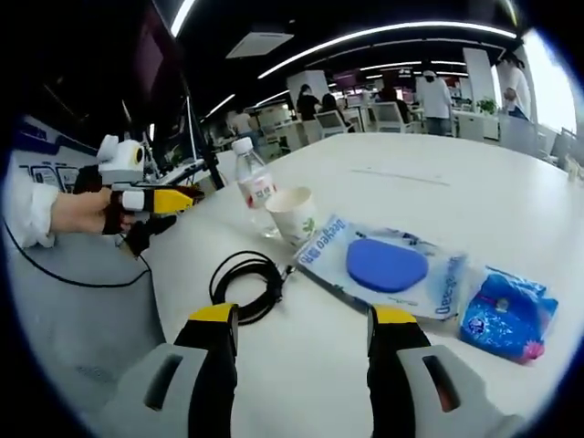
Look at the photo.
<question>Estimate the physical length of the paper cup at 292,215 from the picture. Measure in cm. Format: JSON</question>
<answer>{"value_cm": 8.6}</answer>
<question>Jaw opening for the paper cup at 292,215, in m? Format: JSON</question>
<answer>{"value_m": 0.060}</answer>
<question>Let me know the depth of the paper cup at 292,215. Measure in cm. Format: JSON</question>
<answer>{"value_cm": 24.9}</answer>
